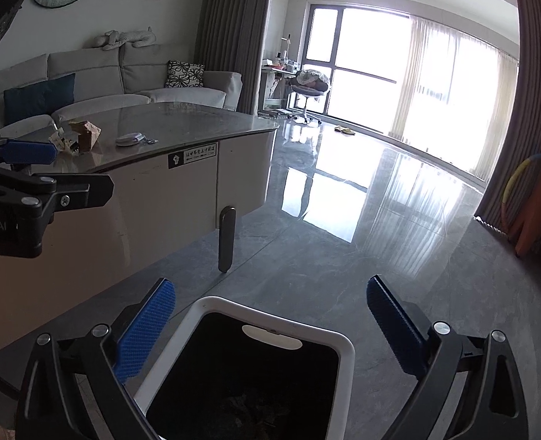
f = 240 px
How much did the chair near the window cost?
I can't tell its price from the picture.
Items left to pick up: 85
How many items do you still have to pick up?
85 items
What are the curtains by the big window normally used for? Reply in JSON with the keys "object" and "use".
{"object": "curtains", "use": "blocking light and giving privacy"}
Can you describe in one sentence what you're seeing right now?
I see a living room with a grey sofa, a low table with a dark shiny top, a glossy grey floor, and a white-rimmed bin between my gripper's fingers.
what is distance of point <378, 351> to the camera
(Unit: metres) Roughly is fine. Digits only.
0.5
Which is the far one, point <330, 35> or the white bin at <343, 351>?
point <330, 35>
